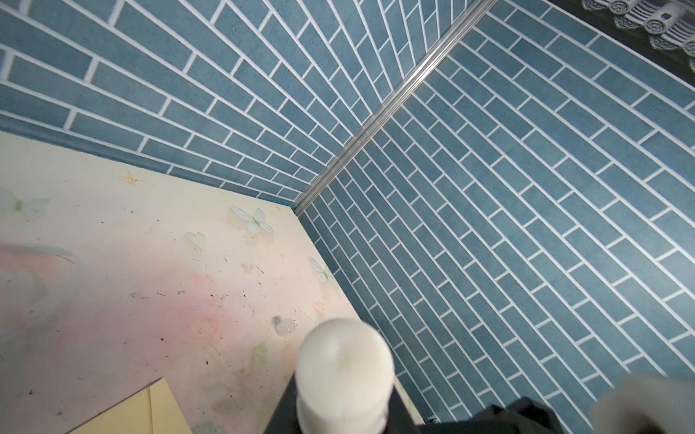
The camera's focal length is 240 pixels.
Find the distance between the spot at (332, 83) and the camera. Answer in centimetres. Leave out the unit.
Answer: 56.6
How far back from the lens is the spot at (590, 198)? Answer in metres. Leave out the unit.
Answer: 0.531
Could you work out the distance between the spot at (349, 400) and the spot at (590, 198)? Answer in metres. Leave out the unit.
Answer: 0.732
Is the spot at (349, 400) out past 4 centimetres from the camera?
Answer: Yes.
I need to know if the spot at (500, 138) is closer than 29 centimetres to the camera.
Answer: No.
